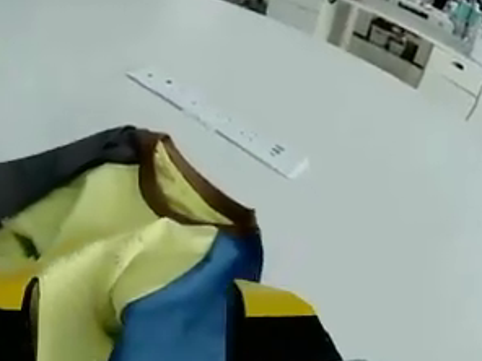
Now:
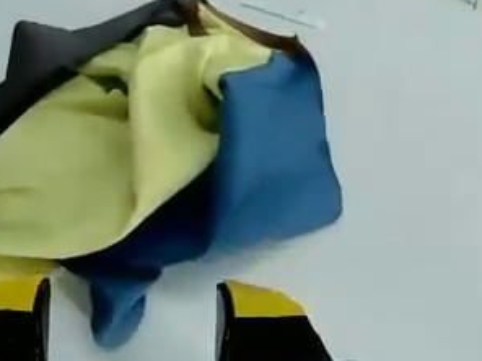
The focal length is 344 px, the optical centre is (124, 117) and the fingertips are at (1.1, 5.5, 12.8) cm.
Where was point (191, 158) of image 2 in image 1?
out of view
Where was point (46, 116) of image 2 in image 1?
out of view
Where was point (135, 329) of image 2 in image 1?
out of view
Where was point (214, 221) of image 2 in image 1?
out of view
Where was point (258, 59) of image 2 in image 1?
[191, 258]
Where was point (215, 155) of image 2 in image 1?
out of view
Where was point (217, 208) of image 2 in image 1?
out of view
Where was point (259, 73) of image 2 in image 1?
[179, 287]
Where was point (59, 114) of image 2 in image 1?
out of view
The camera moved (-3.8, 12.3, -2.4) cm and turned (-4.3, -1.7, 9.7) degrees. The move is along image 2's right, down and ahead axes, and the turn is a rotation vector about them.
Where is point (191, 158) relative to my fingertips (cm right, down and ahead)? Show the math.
In image 1: out of view, so can't triangulate
Depth by eye ≈ 18.5 cm
Right of the camera = (x - centre x) · depth / focal length = (191 - 124) · 18.5 / 344 = 3.6 cm
Down from the camera = (y - centre y) · depth / focal length = (158 - 117) · 18.5 / 344 = 2.2 cm
Offset = (right, down, depth) - fingertips = (3.6, 2.2, 18.5) - (1.1, 5.5, 12.8) = (2.5, -3.3, 5.7) cm
Between the fingers? no
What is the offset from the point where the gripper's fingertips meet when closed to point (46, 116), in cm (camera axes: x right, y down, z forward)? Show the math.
In image 1: out of view, so can't triangulate
Depth by eye ≈ 24.8 cm
Right of the camera = (x - centre x) · depth / focal length = (46 - 124) · 24.8 / 344 = -5.6 cm
Down from the camera = (y - centre y) · depth / focal length = (116 - 117) · 24.8 / 344 = -0.1 cm
Offset = (right, down, depth) - fingertips = (-5.6, -0.1, 24.8) - (1.1, 5.5, 12.8) = (-6.7, -5.6, 12.0) cm
Between the fingers? no
